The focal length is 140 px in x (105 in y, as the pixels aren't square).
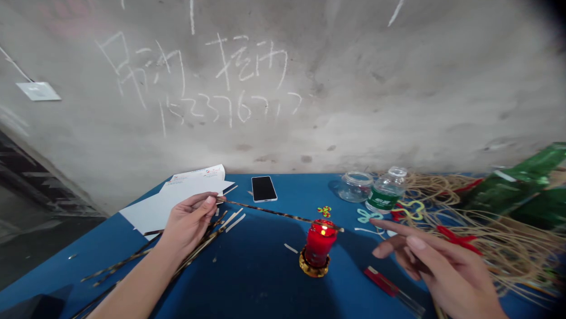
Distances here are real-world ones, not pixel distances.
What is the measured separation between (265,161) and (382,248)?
50.7cm

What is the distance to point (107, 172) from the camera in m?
0.64

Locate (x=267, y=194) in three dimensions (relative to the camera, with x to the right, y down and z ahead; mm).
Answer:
(-55, 160, 483)

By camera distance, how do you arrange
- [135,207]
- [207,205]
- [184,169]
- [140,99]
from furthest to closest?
[184,169] → [140,99] → [135,207] → [207,205]

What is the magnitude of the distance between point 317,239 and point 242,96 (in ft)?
1.79

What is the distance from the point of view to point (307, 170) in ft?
2.21

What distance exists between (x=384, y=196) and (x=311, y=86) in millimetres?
474

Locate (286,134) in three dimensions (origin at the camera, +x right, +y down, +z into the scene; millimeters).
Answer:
(12, -131, 562)

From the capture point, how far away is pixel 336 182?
571 mm

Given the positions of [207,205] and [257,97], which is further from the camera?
[257,97]

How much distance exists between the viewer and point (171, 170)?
65.2 centimetres

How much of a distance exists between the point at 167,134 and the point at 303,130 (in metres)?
0.56

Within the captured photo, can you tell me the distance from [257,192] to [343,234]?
28.5cm

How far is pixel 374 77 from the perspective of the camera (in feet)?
1.48

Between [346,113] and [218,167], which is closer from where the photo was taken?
[346,113]

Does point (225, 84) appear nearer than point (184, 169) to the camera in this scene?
Yes

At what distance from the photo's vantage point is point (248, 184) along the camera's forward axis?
0.55 metres

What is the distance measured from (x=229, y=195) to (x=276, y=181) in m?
0.19

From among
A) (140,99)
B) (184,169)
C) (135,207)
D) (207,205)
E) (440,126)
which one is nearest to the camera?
(207,205)

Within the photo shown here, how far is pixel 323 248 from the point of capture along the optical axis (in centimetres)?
22.2

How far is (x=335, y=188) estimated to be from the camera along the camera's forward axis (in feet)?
1.72

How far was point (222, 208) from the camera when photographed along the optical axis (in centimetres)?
42.2

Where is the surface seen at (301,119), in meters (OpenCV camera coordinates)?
(0.068, -0.195, 0.526)
